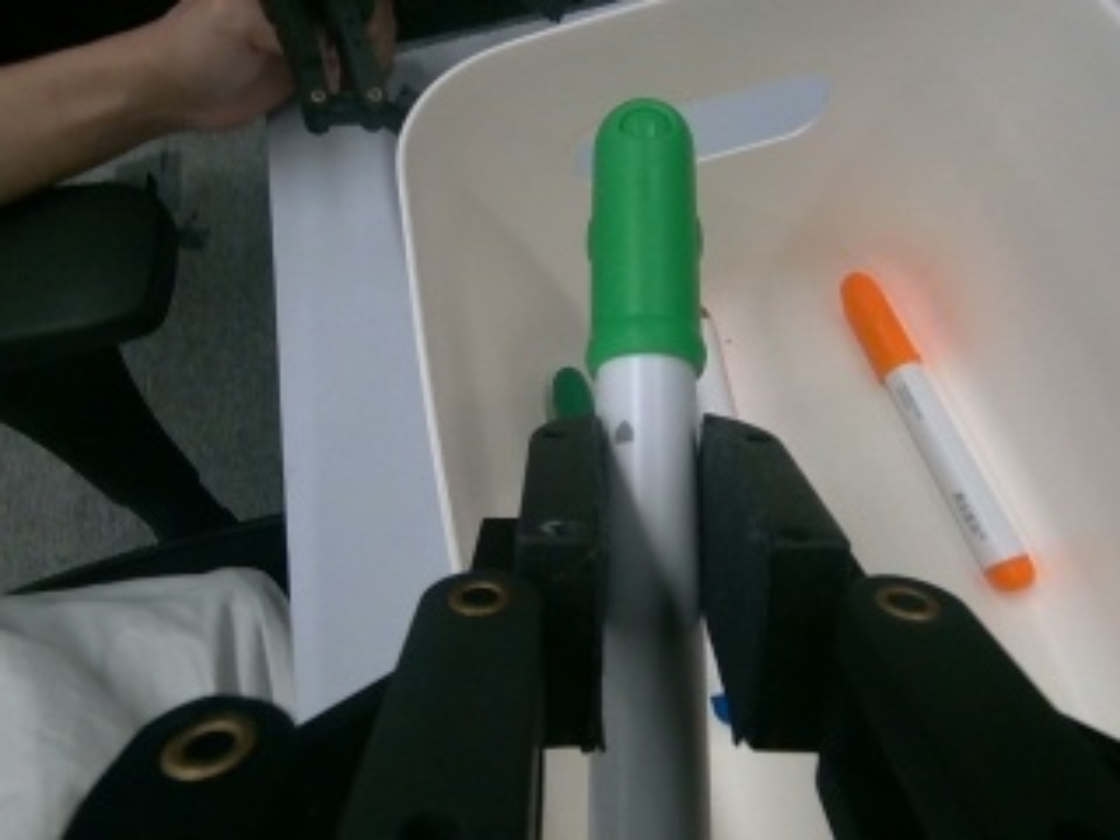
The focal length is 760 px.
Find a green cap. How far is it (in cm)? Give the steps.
Pixel: (642, 222)
Edge pixels: (589, 236), (698, 236)
Size in pixels = 698 - 589 = 109 px
Physical size: about 1.7 cm
Distance from the camera = focal length * physical size / size in pixels = 760 * 1.7 / 109 = 11.9 cm
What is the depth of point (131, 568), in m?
0.524
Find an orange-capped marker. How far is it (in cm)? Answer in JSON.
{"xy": [999, 551], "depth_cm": 25.7}
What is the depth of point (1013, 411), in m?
0.269
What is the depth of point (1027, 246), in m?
0.237
